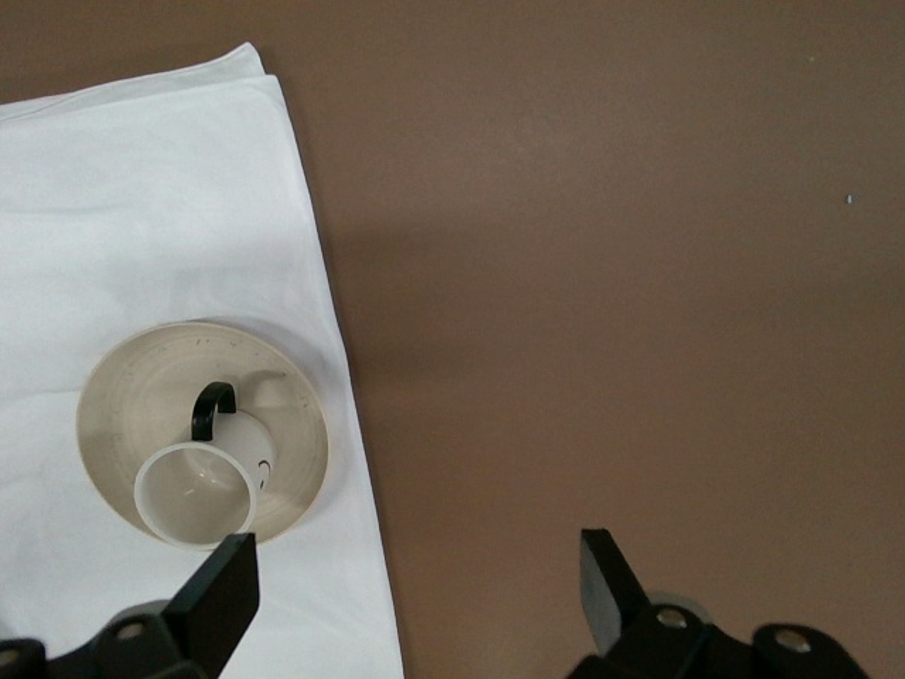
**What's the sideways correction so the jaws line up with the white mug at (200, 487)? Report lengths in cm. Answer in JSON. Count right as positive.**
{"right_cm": -23.2}

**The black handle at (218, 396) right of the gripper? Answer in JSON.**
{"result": false}

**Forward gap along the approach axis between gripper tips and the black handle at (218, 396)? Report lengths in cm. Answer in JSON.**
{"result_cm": 29.2}

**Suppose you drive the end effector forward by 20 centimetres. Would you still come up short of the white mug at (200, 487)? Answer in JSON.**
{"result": true}

